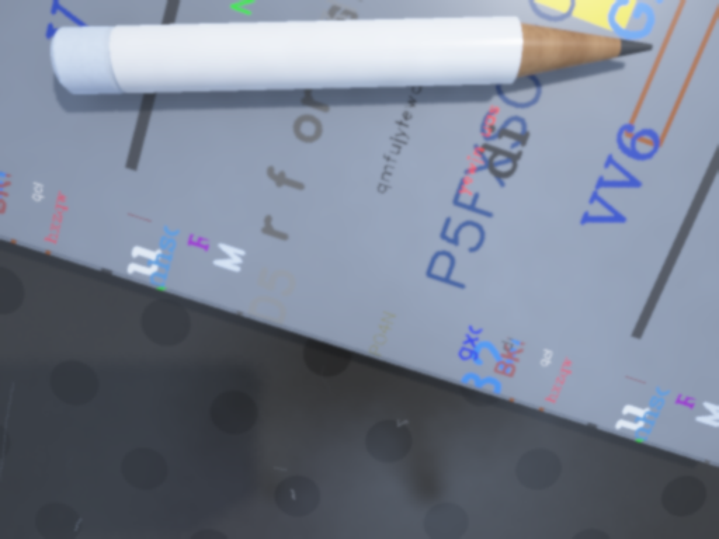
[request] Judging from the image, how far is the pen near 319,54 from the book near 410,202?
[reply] 0.030 m
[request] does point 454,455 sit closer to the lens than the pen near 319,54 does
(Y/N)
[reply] N
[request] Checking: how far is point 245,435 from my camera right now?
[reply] 0.121 m
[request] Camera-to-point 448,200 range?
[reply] 0.102 m
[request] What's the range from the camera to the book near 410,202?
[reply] 0.102 m
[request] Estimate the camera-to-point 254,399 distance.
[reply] 0.119 m
